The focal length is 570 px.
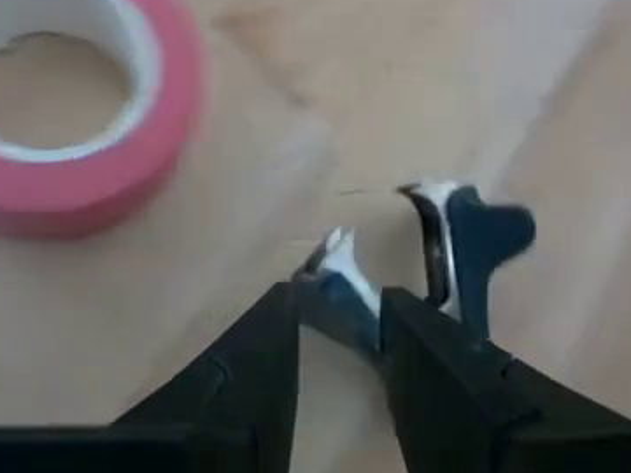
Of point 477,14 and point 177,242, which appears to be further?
point 477,14

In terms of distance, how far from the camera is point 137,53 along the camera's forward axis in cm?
11.5

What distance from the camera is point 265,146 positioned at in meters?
0.144

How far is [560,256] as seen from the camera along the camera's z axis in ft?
0.556

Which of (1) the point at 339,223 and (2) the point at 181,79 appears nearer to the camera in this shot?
(2) the point at 181,79

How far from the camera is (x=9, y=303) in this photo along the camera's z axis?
11.7 cm

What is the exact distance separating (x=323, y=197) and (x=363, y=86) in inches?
1.39

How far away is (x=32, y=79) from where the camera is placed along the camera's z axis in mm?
127

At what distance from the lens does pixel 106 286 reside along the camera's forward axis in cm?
12.4

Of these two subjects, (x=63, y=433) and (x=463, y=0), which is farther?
(x=463, y=0)

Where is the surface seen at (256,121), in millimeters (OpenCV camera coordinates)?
(-15, -30, 145)

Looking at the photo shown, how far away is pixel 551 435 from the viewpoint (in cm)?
5.5

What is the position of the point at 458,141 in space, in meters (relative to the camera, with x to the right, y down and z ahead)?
(0.041, -0.028, 0.165)

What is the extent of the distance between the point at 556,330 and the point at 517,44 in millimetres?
89

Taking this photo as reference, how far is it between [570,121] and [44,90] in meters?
0.154

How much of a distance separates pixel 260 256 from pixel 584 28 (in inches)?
5.50

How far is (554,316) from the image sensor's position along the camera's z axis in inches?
6.49

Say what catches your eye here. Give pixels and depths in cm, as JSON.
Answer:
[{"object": "red tape roll", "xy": [34, 69], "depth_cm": 12.7}, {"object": "small dark staple remover", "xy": [432, 246], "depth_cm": 13.8}]
